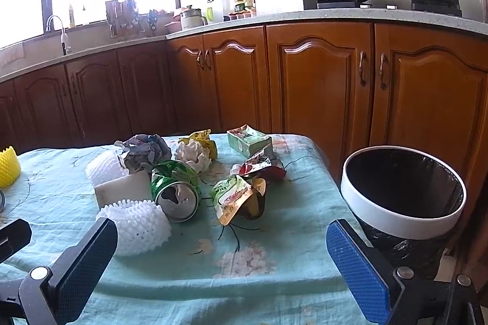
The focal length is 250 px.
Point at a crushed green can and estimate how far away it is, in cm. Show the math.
Pixel: (174, 181)
Endpoints: (151, 191), (199, 191)
Apparent span = 199 - 151 = 48 px
Actual span ≈ 6.0 cm
Depth = focal length * actual span / apparent span = 250 * 6.0 / 48 = 31.2 cm
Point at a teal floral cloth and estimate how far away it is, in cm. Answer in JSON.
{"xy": [248, 307], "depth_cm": 18.3}
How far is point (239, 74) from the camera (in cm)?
113.6
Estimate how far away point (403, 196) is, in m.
0.349
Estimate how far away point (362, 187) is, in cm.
34.9
